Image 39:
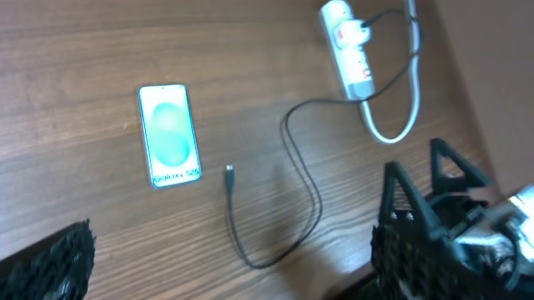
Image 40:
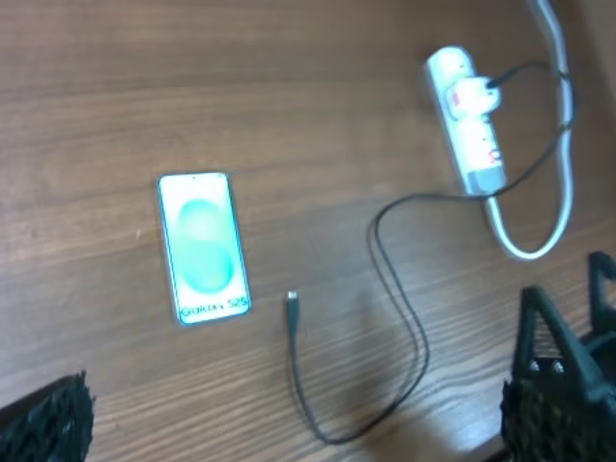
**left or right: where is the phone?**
left

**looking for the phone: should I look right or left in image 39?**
left

